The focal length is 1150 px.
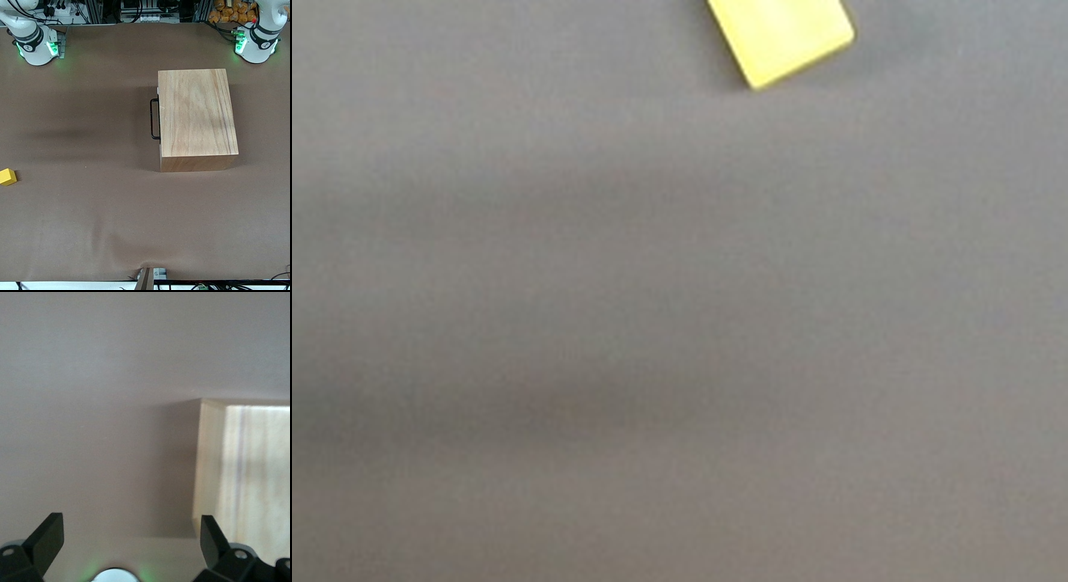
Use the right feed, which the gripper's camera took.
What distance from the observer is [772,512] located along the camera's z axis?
23.46 inches

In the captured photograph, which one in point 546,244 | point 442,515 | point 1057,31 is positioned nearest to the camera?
point 1057,31

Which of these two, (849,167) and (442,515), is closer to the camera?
(849,167)

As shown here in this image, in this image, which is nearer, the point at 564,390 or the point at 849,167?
the point at 849,167

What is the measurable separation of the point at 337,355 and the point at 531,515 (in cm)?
13.0

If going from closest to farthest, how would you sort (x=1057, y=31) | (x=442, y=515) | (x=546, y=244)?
(x=1057, y=31), (x=546, y=244), (x=442, y=515)

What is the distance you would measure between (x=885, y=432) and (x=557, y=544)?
0.183 m

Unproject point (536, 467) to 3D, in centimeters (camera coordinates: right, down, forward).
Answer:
(-7.4, 9.3, 60.1)

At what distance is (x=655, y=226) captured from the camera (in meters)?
0.566

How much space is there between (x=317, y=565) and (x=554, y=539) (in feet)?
0.435

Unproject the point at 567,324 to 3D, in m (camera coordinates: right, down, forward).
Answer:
(-0.056, 0.018, 0.581)

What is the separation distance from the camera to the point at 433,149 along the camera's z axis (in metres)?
0.566

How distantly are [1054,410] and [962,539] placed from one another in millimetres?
83

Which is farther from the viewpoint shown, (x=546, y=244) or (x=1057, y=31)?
(x=546, y=244)

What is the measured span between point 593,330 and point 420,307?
0.088 m

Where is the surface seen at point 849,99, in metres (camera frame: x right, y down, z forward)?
(0.080, -0.090, 0.543)

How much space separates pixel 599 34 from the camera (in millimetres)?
547

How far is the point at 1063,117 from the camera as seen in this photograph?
0.536 m

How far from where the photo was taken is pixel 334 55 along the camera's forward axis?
0.559 meters

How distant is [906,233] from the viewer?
555mm

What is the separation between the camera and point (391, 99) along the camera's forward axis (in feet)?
1.843

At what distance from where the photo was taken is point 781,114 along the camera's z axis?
548 mm

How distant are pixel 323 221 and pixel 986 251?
326 mm
